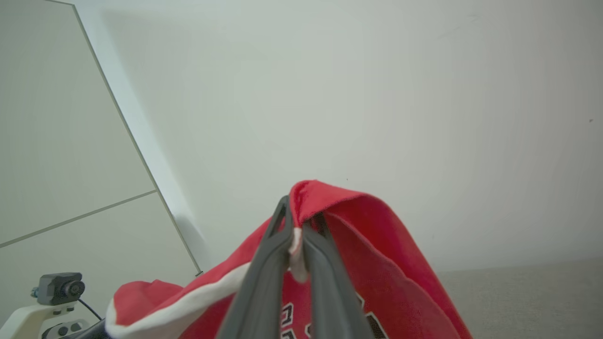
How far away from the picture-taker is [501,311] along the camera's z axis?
1.094 feet

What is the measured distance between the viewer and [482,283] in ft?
1.320

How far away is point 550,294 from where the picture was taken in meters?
0.323

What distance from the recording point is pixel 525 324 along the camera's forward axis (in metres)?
0.301

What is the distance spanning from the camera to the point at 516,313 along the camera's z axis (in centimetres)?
32.1

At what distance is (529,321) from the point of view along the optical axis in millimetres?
301

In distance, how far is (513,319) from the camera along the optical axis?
12.35 inches
